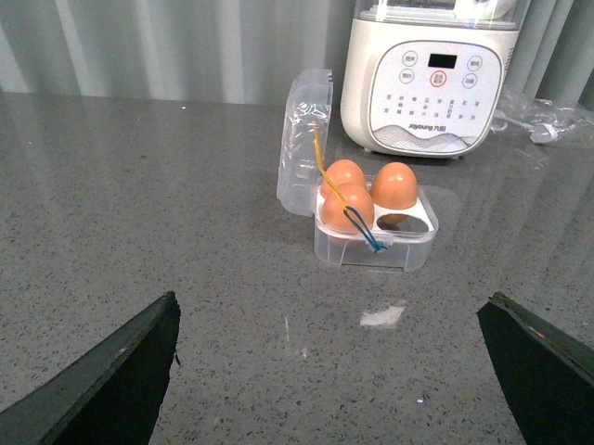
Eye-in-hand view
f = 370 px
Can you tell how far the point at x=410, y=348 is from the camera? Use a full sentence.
The point at x=410, y=348 appears at a camera distance of 24cm.
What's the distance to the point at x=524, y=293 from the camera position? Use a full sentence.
The distance between the lens and the point at x=524, y=293 is 29cm.
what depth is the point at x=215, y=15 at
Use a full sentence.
The point at x=215, y=15 has a depth from the camera of 66cm.
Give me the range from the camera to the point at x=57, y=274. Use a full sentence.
The camera is separated from the point at x=57, y=274 by 28cm.
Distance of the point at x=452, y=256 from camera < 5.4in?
no
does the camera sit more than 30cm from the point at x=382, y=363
no
